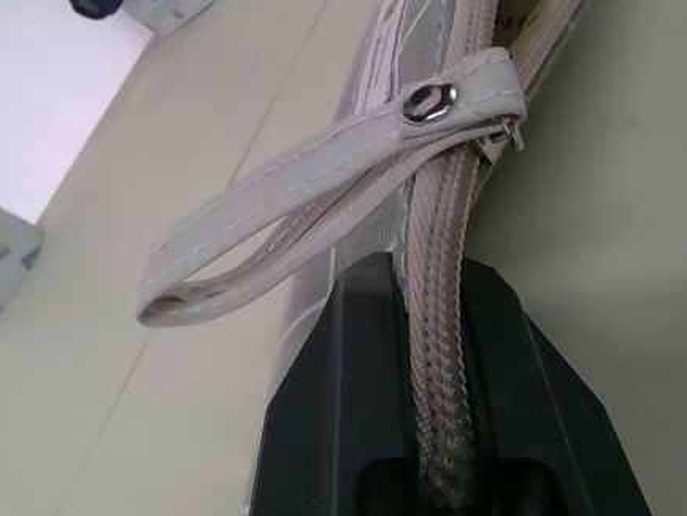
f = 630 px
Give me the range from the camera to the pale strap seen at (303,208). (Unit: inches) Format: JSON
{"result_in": 3.8}
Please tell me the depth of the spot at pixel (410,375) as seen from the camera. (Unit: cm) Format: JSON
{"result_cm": 6.7}
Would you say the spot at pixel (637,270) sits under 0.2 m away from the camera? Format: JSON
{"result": true}
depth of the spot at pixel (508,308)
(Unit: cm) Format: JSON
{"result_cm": 7.3}
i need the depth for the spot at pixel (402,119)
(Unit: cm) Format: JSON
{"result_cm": 7.8}
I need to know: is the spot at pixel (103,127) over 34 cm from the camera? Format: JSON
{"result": true}
